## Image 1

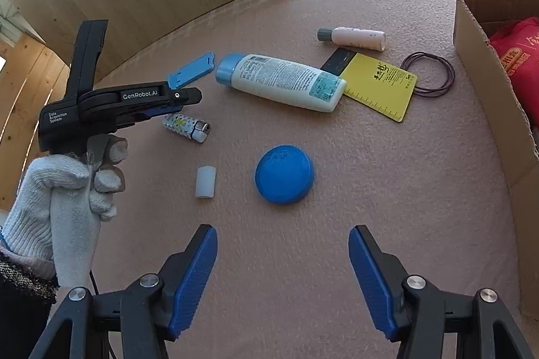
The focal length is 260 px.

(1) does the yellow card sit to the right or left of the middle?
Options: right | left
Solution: right
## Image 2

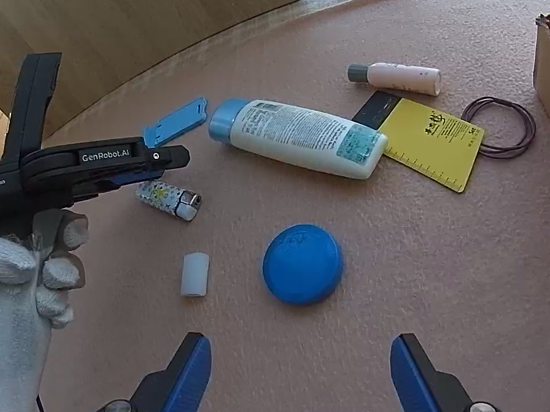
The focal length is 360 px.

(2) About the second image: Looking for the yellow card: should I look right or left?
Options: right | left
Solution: right
